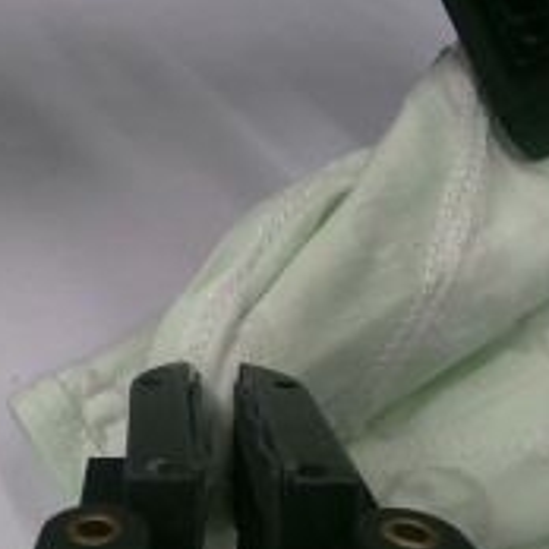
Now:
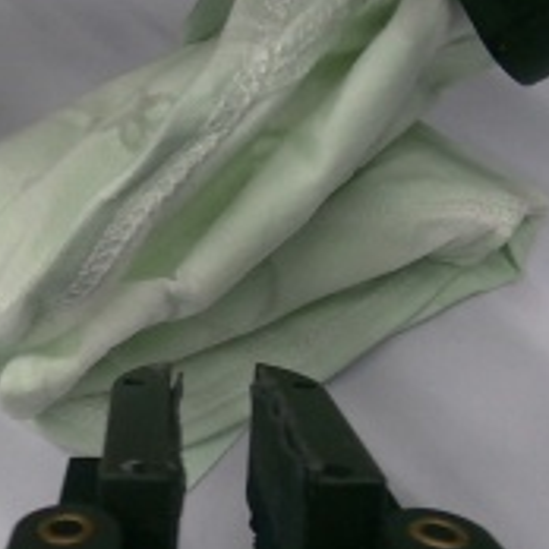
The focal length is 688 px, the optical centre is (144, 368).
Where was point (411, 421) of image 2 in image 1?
out of view
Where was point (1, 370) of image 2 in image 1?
out of view
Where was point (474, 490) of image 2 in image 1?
out of view
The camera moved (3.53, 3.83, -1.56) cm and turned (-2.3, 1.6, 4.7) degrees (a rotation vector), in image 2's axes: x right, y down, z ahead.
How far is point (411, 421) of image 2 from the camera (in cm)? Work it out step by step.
Same point in image 1: out of view, so can't triangulate
Depth by eye ≈ 14.3 cm
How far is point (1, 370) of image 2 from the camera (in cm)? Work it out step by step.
Same point in image 1: out of view, so can't triangulate
Depth by eye ≈ 14.0 cm
